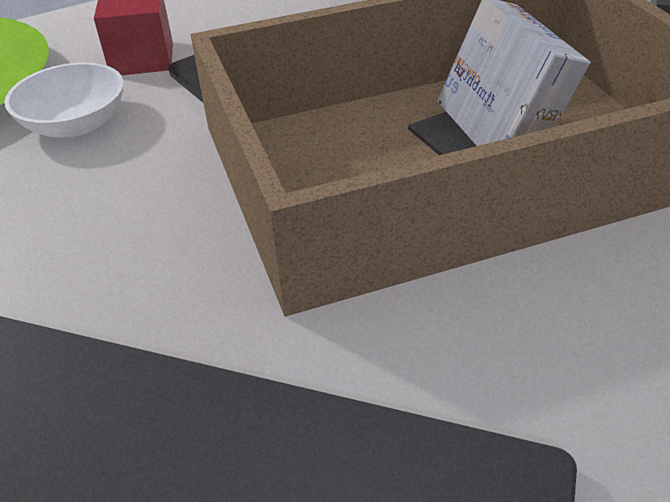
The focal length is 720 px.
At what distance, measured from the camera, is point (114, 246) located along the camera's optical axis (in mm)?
441

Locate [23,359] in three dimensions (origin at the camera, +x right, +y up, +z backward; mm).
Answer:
(-157, -55, -363)

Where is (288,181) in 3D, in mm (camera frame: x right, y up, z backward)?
(-31, 46, -476)

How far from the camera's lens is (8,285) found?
41.9cm

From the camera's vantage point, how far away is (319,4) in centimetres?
68.1

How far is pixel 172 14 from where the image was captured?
67.8cm

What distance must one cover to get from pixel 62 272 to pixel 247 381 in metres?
0.152

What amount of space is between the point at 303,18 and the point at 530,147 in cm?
20.0

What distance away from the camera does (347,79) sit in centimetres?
53.3

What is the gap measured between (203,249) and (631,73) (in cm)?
32.3

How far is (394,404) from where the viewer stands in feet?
1.143

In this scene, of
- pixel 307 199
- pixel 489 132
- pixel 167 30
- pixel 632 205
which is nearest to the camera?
pixel 307 199

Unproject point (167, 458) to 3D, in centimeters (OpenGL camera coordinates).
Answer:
(-7.4, -9.2, -31.8)

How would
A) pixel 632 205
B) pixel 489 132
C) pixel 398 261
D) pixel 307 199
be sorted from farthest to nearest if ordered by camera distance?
pixel 489 132 > pixel 632 205 > pixel 398 261 > pixel 307 199

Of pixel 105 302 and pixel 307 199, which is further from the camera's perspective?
pixel 105 302

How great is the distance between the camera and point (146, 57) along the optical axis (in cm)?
58.9

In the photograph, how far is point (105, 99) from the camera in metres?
0.554

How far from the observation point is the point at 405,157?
0.491 metres

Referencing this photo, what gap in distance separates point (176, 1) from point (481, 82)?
36.4 cm

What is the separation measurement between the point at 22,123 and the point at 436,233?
0.309 m

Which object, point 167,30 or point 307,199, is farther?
point 167,30

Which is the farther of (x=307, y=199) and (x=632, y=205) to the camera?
(x=632, y=205)

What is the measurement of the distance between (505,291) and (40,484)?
0.252 meters
